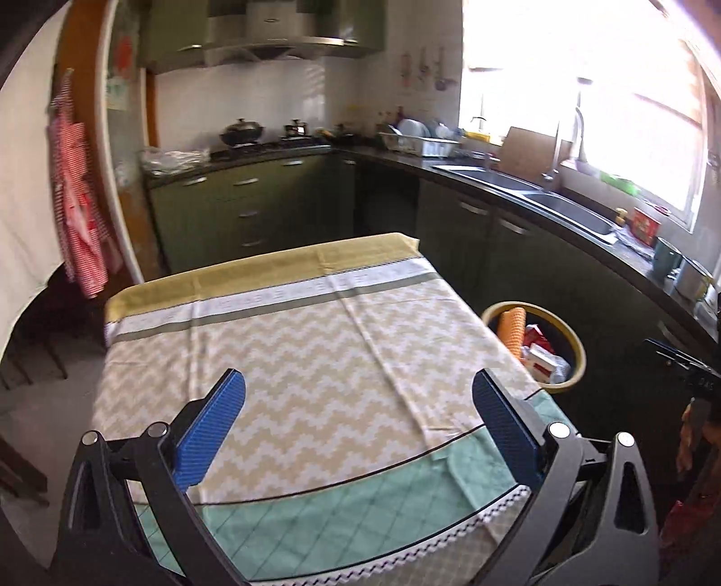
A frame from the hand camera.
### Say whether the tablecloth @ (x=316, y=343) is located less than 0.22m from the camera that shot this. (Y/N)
N

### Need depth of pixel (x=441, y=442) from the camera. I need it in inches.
9.8in or so.

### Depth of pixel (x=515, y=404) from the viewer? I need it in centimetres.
7.6cm, roughly.

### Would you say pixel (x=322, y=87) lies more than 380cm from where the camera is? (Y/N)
N

